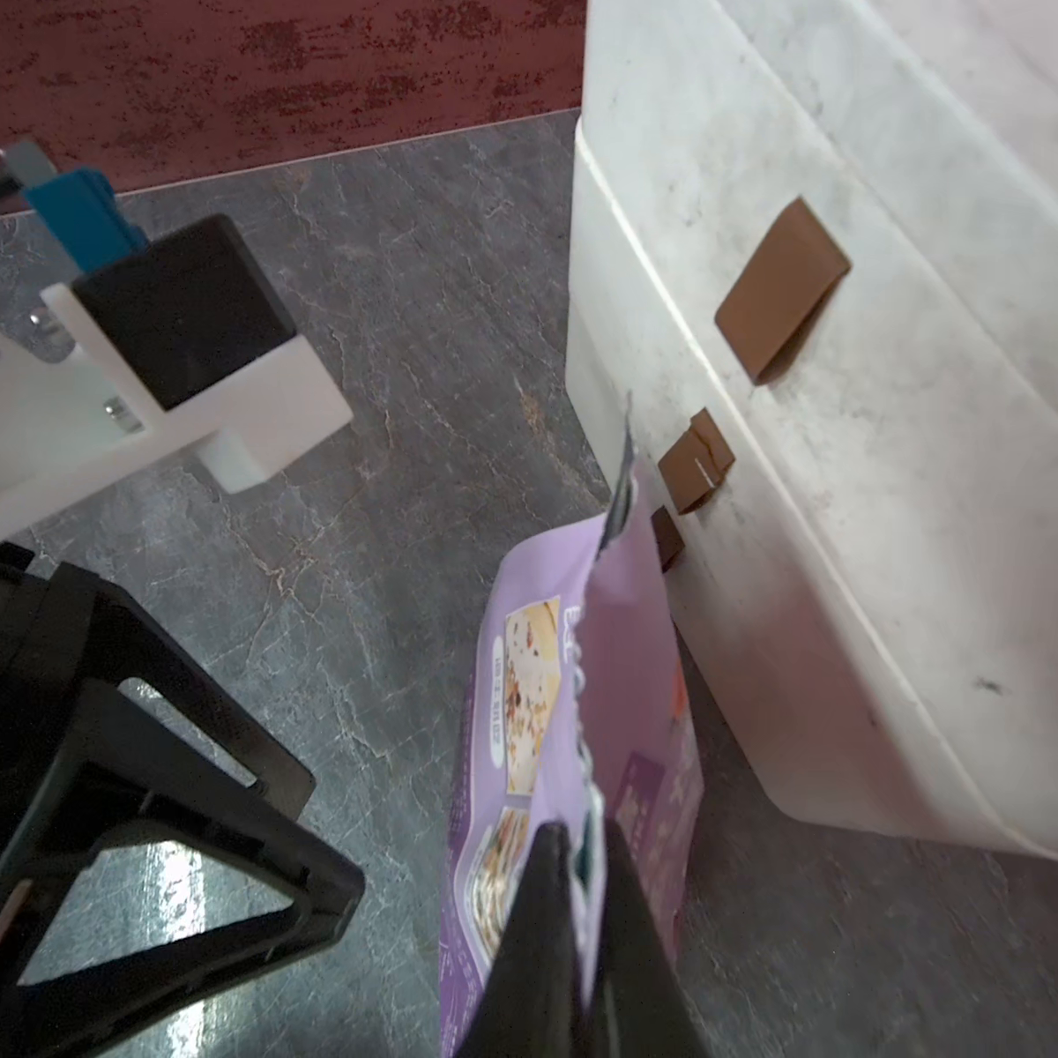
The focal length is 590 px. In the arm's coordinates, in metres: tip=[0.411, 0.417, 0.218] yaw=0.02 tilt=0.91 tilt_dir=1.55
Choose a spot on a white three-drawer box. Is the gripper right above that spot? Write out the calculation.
White three-drawer box: at (1017, 549)
Going straight down, the gripper lands at: (550, 836)
Offset right in the picture ≈ 0.079 m
Offset up in the picture ≈ 0.047 m
Picture right, in the arm's axes = (cos(yaw), sin(yaw)) = (cos(0.02), sin(0.02)) = (1.000, 0.020)
Picture up, in the arm's axes = (-sin(yaw), cos(yaw)) = (-0.020, 1.000)
Move = offset right * picture right + offset up * picture up = 0.079 * (1.000, 0.020) + 0.047 * (-0.020, 1.000) = (0.078, 0.049) m
New position = tip + move = (0.411, 0.417) + (0.078, 0.049) = (0.489, 0.466) m
Length of the move = sqrt(0.078^2 + 0.049^2) = 0.092 m
Lined up (within 0.02 m)? 0.092 >= 0.02, so no
